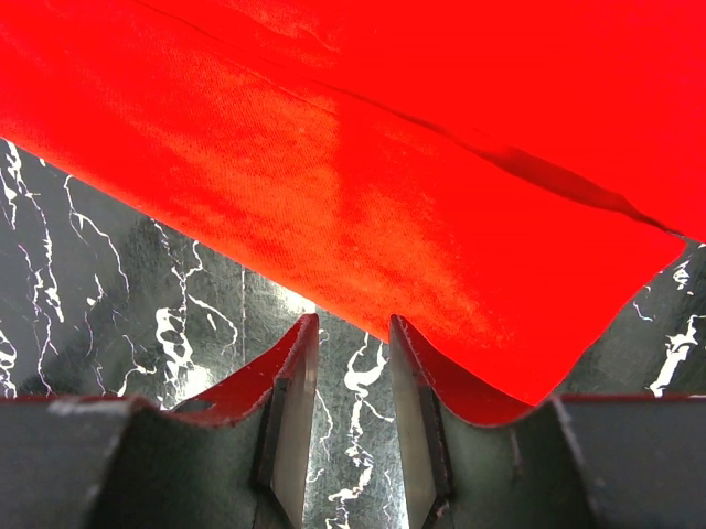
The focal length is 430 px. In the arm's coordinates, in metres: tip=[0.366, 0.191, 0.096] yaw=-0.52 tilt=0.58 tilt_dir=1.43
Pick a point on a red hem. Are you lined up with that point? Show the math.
Red hem: pixel (364, 187)
Where the gripper would land: (392, 254)
Error right in the image: about -0.015 m
Error up in the image: about 0.034 m
Image right, in the arm's axes = (cos(yaw), sin(yaw)) = (cos(-0.52), sin(-0.52)) = (0.868, -0.497)
Image up, in the arm's axes = (-sin(yaw), cos(yaw)) = (0.497, 0.868)
Move = error right * image right + error up * image up = -0.015 * (0.868, -0.497) + 0.034 * (0.497, 0.868) = (0.004, 0.037) m
Goal = tip + move = (0.366, 0.191) + (0.004, 0.037) = (0.370, 0.228) m
Length of the move = sqrt(0.004^2 + 0.037^2) = 0.037 m
Lined up (within 0.02 m)? 0.037 >= 0.02, so no
